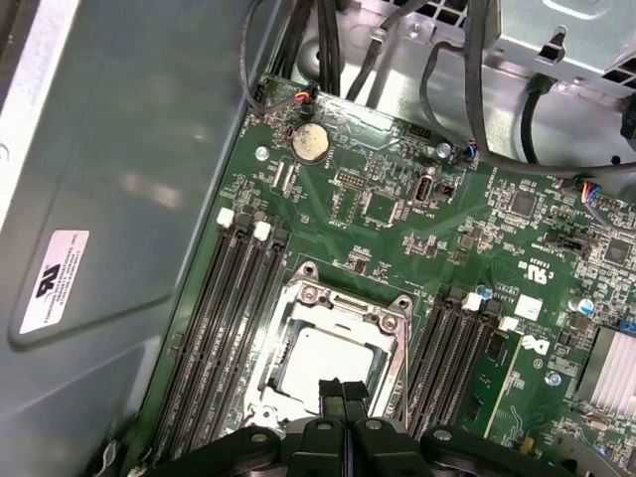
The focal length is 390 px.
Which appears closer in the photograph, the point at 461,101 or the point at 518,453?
the point at 518,453

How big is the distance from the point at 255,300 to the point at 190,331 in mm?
40

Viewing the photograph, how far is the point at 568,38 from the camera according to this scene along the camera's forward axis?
13.6 centimetres

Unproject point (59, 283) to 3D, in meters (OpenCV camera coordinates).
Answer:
(-0.076, 0.012, 0.114)

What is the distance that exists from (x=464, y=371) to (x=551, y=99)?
166 millimetres

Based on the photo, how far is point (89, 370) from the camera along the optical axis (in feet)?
0.50

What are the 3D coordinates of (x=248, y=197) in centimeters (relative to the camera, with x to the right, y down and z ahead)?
(-3.9, -2.6, 22.0)

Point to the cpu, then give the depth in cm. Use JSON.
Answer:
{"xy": [316, 360], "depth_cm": 21.2}

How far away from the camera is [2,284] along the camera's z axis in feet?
0.30

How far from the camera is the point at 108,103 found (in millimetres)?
107

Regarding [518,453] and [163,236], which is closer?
[518,453]

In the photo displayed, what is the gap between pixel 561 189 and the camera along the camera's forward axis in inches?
8.53

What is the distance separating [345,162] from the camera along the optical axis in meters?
0.22

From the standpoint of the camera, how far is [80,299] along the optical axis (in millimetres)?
128

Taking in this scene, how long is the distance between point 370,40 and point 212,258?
16.0 cm

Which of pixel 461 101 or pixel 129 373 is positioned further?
pixel 461 101

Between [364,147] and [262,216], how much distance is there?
2.68 inches

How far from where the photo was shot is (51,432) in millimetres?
144
